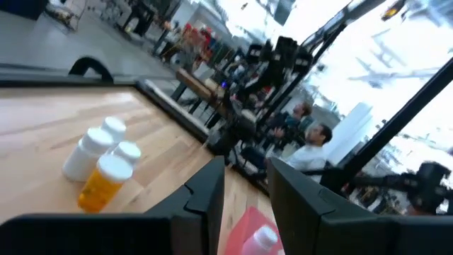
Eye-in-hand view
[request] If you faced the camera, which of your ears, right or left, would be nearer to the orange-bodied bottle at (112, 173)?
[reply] right
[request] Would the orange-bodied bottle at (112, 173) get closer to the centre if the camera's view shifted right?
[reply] no
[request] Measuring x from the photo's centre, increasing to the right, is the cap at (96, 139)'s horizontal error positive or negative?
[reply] negative
